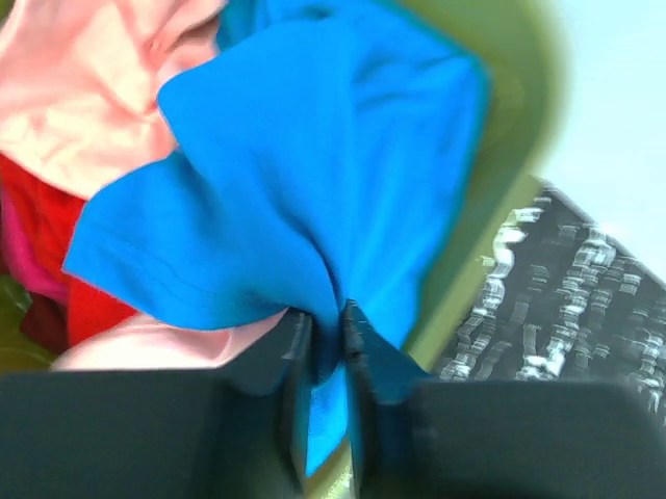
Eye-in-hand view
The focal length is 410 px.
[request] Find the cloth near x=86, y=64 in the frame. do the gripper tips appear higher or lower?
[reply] lower
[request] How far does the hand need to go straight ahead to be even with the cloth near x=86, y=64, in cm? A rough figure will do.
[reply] 11
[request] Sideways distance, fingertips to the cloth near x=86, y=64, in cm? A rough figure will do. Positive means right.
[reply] -12
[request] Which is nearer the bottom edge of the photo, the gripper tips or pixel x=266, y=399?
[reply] pixel x=266, y=399
